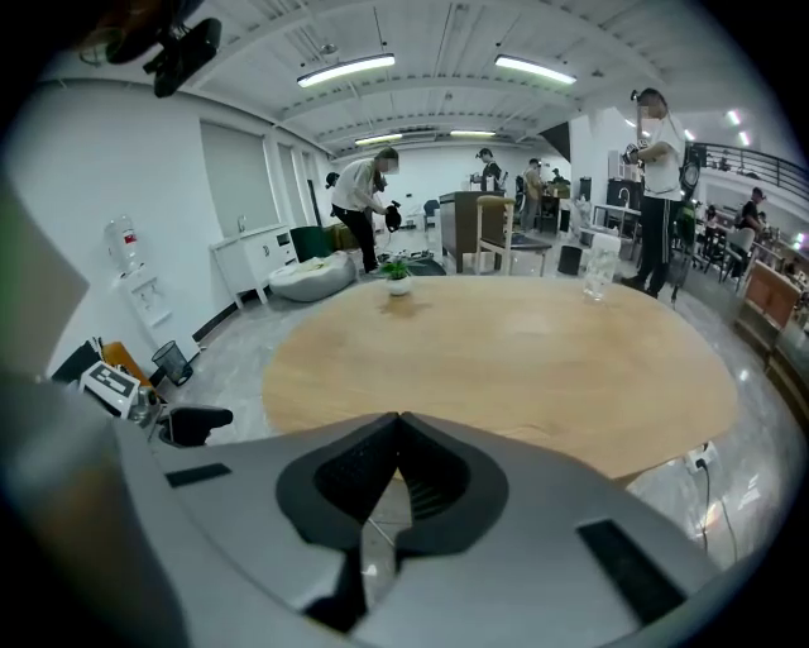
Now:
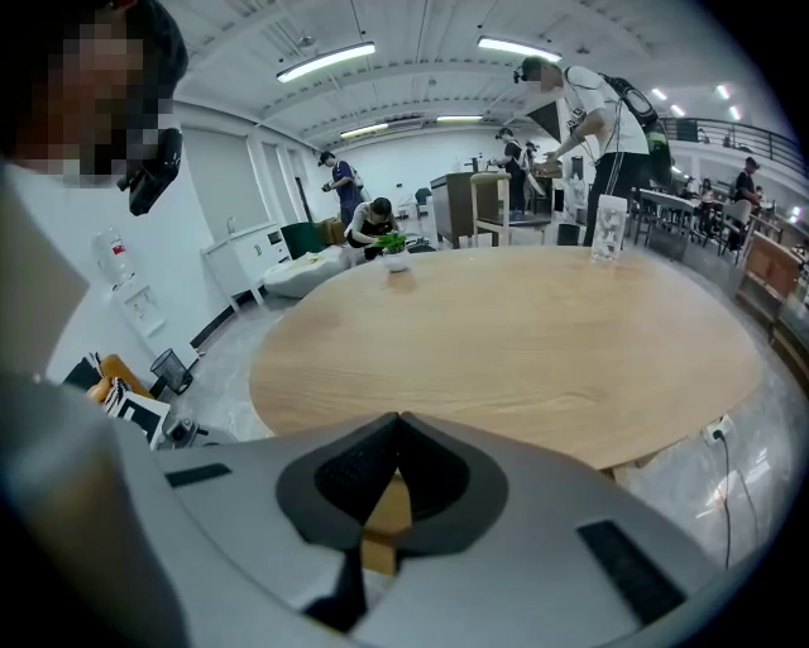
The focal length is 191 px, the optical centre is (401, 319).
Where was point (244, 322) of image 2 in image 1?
[247, 319]
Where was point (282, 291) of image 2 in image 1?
[286, 294]
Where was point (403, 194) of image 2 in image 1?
[412, 204]
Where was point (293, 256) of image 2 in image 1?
[300, 259]
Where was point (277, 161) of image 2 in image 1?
[291, 163]
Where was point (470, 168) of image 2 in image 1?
[479, 187]
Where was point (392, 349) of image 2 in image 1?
[389, 373]
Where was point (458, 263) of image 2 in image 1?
[457, 291]
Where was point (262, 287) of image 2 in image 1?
[267, 288]
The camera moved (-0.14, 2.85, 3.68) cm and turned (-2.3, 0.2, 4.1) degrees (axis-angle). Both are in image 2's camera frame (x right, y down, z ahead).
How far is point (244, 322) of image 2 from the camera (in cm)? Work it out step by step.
In image 1: (247, 319)
Lens distortion: too large to triangulate
Estimated depth ≈ 154.8 cm
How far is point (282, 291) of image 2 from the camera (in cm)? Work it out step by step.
In image 1: (286, 294)
Lens distortion: too large to triangulate
Estimated depth ≈ 158.5 cm
